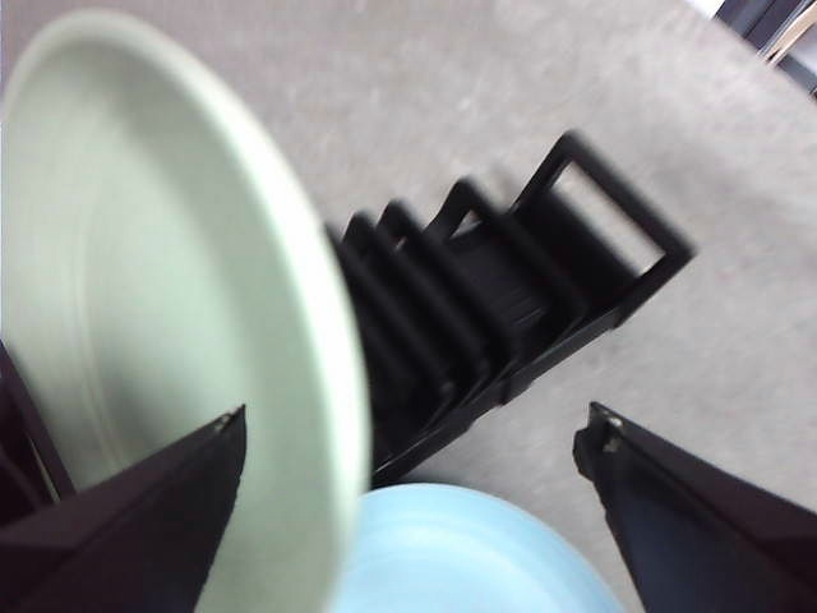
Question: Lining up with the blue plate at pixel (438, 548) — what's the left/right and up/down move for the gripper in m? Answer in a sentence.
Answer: The gripper is lined up with the blue plate at pixel (438, 548) once it moves 0.009 meters to the right and 0.140 meters down.

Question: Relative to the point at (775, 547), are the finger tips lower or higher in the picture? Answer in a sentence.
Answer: The finger tips are higher in the picture.

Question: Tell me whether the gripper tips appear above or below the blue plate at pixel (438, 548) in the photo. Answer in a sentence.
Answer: In the photo, the gripper tips are above the blue plate at pixel (438, 548).

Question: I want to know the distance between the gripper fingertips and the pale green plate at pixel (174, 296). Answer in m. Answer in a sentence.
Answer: Measured from the fingertips, the pale green plate at pixel (174, 296) is 0.120 meters away.

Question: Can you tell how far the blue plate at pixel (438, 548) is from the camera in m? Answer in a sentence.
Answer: The image puts the blue plate at pixel (438, 548) at a depth of 0.285 meters.

